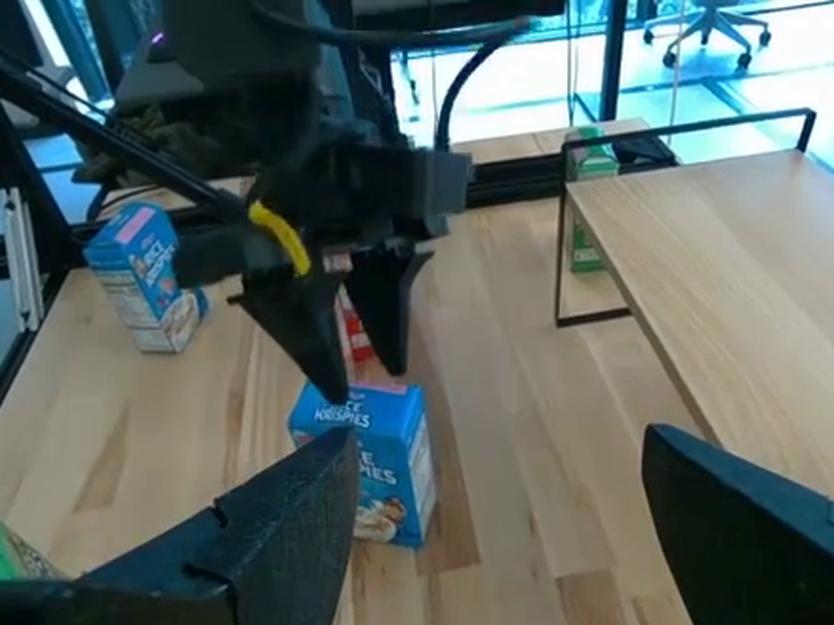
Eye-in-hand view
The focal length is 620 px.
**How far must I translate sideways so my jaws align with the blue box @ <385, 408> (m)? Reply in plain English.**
Something like 0.049 metres left.

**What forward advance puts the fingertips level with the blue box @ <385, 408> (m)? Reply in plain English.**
0.230 metres forward.

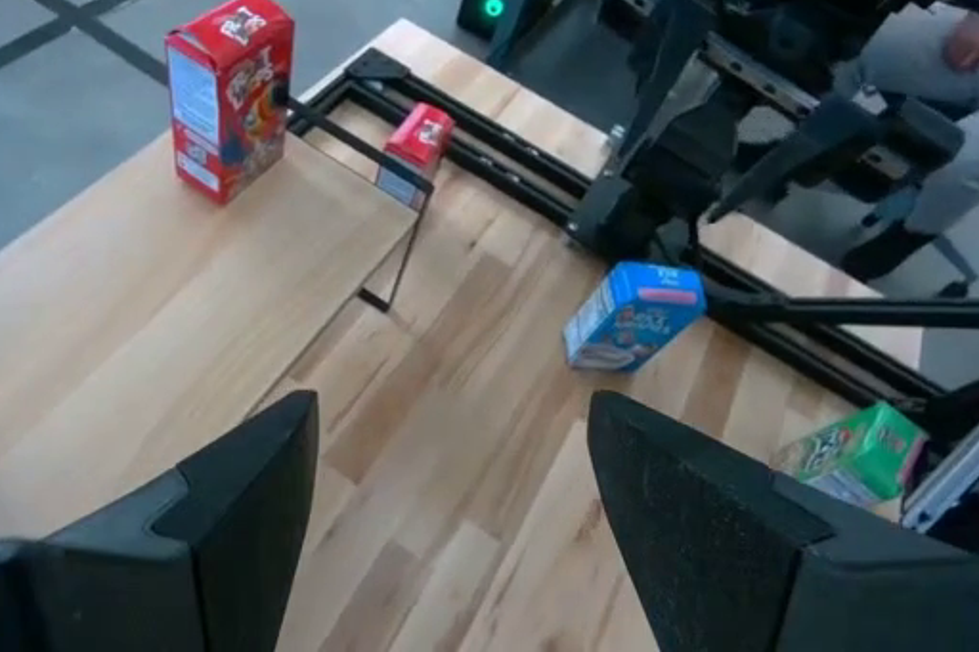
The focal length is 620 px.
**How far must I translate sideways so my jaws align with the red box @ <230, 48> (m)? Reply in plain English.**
Something like 0.113 metres left.

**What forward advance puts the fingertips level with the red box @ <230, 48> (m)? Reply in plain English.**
0.293 metres forward.

